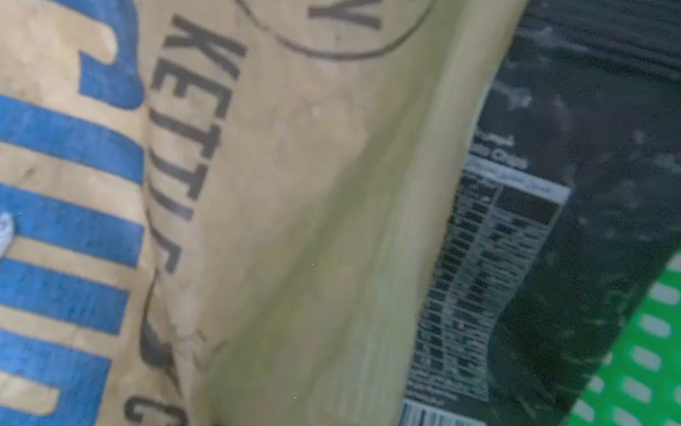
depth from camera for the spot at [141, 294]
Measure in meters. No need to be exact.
Somewhere near 0.08 m.
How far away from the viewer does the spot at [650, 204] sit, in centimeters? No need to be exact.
I'd estimate 12 cm.
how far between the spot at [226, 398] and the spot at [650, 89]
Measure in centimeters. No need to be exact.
They're about 10 cm apart.
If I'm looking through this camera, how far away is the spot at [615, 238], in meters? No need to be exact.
Depth: 0.13 m.
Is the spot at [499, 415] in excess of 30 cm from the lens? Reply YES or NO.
NO.
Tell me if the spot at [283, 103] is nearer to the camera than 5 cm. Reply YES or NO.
NO.
